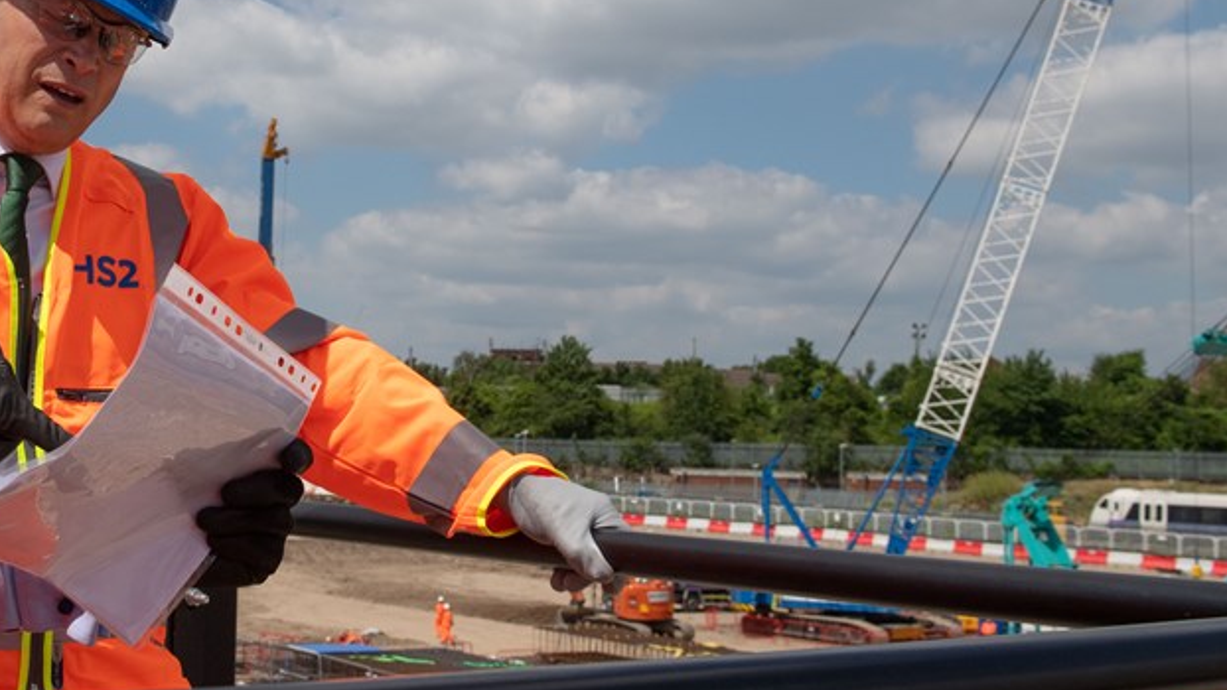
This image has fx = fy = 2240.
which of the dark green striped tie located at (18,249) and point (1012,594) does the camera see from farther away
Use a full sentence. In this photo, of the dark green striped tie located at (18,249) and point (1012,594), the more distant one is the dark green striped tie located at (18,249).
How far is the dark green striped tie located at (18,249) away from point (1012,594)? Use a full sentence. Point (1012,594) lies at a distance from the dark green striped tie located at (18,249) of about 3.6 ft.
Give me the difference in range between point (34,251) and point (1056,657), the first being farther. Use a full sentence. Along the optical axis, point (34,251) is offset behind point (1056,657) by 3.4 ft.
How far does the camera sit from point (857,677)? Use a full sentence. Relative to the camera, point (857,677) sits at a depth of 4.5 ft.
Point (34,251) is how far from point (857,677)? Use a full sentence. distance from point (857,677) to point (34,251) is roughly 4.3 ft
